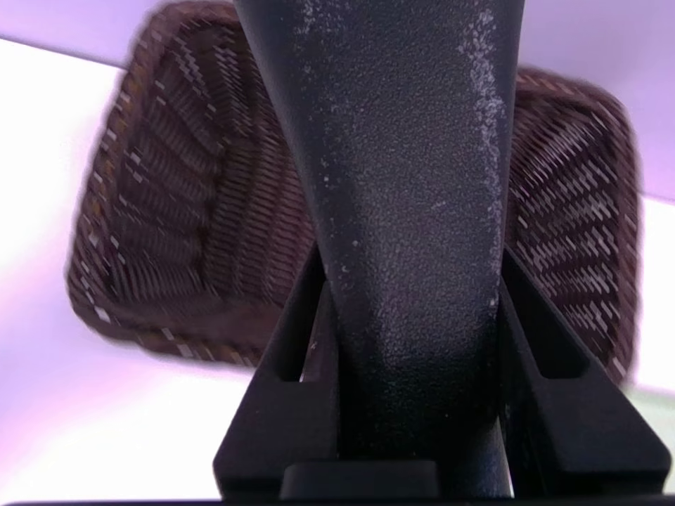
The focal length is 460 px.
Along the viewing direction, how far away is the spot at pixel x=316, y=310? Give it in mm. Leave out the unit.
97

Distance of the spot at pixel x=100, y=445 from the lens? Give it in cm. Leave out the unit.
29.7

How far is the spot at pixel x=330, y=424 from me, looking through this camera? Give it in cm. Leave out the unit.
7.0

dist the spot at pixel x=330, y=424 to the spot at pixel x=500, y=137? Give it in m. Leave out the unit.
0.053

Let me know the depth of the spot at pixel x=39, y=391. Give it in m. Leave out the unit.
0.304

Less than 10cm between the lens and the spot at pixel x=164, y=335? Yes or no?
no

